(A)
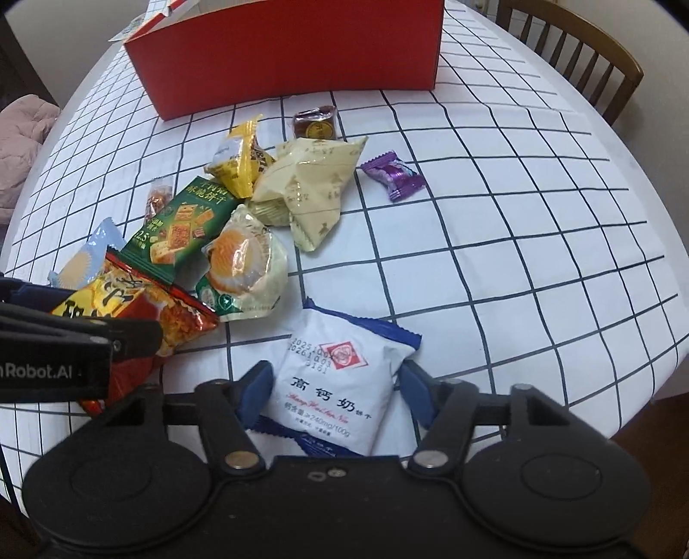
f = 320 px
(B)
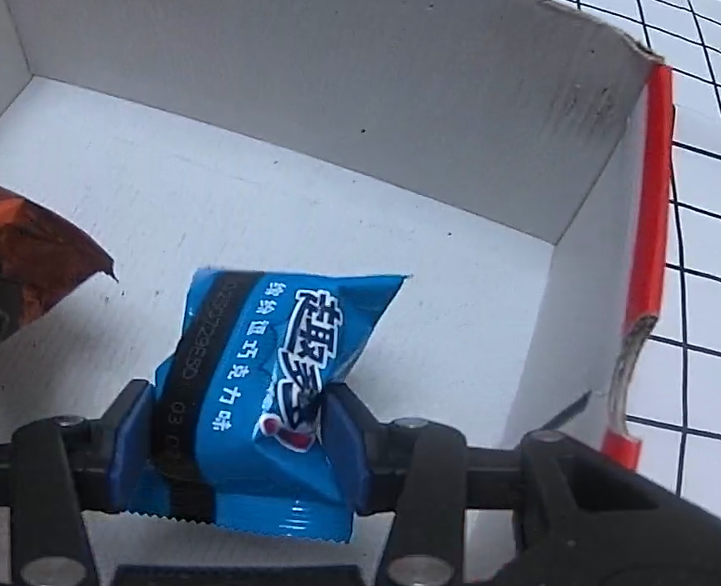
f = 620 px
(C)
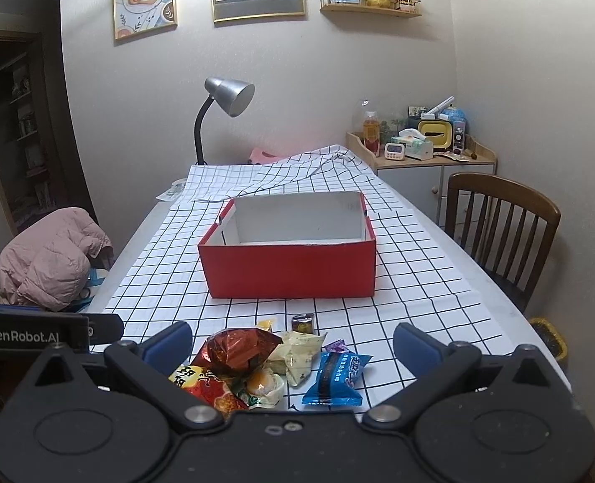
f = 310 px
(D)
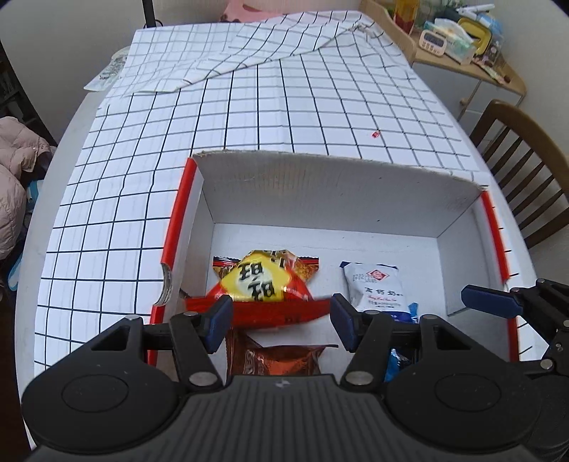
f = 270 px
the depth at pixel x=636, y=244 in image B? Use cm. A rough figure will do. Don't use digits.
Fifteen centimetres
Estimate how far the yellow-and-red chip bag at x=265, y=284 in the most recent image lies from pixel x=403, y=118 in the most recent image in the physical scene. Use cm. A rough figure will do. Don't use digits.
Forty centimetres
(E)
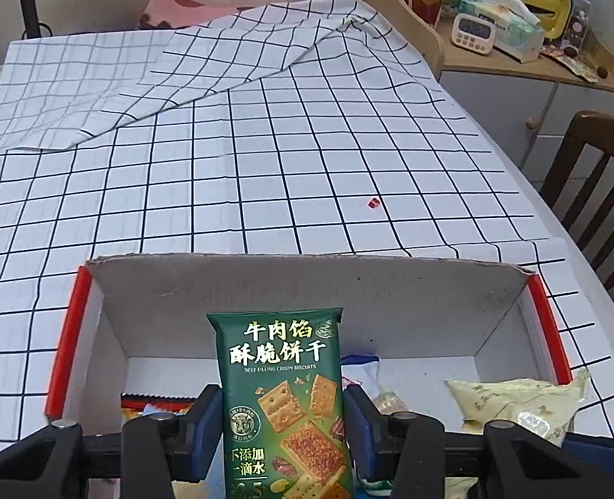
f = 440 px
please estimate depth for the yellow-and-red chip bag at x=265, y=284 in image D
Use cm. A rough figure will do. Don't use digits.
Twenty centimetres
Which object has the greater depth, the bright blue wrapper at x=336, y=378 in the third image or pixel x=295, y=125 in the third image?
Pixel x=295, y=125 in the third image
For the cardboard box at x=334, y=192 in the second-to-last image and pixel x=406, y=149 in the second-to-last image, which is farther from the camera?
Pixel x=406, y=149 in the second-to-last image
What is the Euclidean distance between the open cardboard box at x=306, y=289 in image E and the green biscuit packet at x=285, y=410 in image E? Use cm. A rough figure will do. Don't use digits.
Thirteen centimetres
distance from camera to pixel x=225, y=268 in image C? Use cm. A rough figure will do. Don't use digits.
Fifty centimetres
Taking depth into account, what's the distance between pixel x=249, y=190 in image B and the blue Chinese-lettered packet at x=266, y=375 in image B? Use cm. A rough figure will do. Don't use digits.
Fifteen centimetres
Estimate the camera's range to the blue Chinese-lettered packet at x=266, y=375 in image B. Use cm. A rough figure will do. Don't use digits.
Thirteen centimetres
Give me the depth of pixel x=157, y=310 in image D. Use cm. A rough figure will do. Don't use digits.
Fifteen centimetres
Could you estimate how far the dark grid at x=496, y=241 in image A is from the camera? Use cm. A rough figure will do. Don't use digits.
Twenty centimetres
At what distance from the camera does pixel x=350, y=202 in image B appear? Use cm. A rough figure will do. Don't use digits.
Twenty-seven centimetres
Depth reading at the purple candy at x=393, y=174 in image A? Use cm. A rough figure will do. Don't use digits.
Twenty-one centimetres
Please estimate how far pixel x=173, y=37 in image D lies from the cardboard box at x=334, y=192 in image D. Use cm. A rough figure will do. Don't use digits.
Sixty centimetres
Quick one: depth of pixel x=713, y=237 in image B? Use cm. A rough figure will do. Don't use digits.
Twenty-eight centimetres
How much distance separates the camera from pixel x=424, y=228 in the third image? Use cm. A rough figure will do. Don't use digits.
Seventy-one centimetres
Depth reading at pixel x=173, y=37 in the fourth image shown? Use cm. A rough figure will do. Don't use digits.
Forty-eight centimetres
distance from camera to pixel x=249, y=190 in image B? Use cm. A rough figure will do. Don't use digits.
Twenty-six centimetres
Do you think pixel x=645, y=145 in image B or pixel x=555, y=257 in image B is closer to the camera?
Pixel x=645, y=145 in image B
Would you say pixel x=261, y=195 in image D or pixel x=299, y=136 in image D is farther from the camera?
Pixel x=299, y=136 in image D
